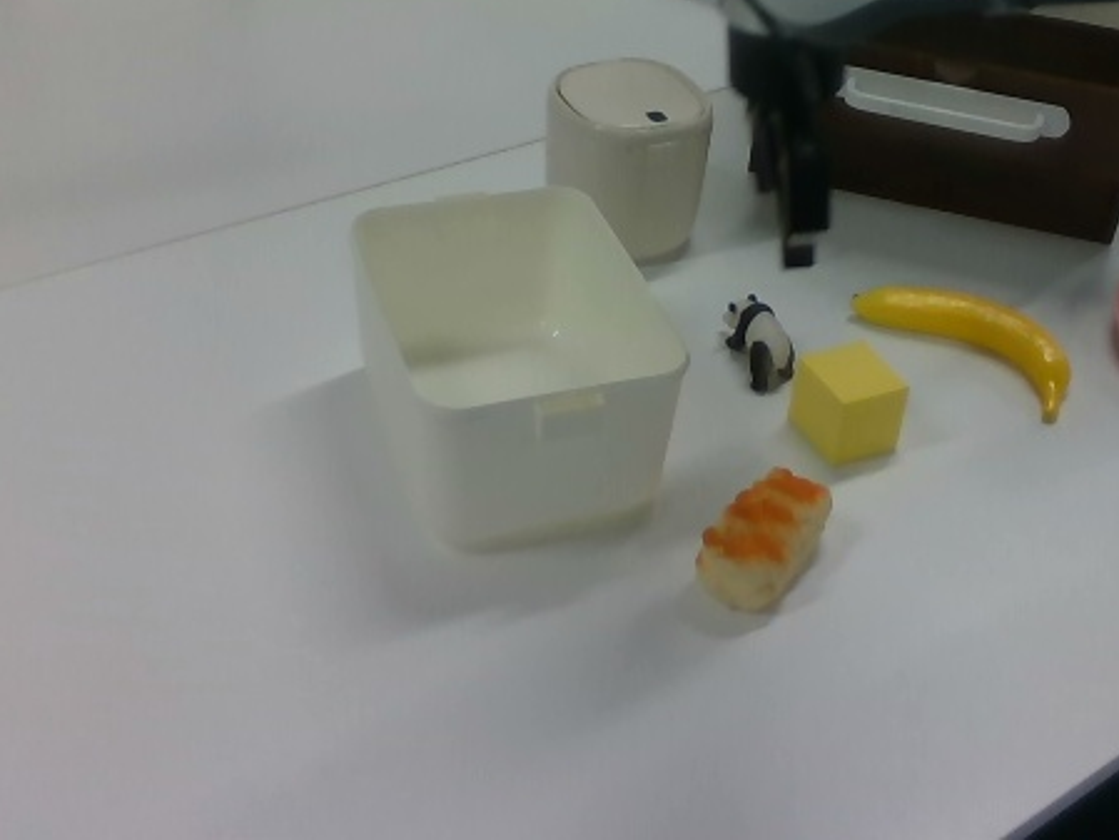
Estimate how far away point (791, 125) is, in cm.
93.1
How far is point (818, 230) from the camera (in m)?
0.938
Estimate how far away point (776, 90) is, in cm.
91.8
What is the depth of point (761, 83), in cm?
91.9
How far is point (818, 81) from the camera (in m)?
0.918
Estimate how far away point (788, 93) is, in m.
0.919
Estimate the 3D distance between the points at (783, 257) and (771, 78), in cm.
12.7
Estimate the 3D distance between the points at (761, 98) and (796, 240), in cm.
9.7
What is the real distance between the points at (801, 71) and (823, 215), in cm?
9.0
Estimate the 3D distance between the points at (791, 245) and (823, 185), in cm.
5.8
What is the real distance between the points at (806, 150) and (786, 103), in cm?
3.3
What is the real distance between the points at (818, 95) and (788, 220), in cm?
7.8
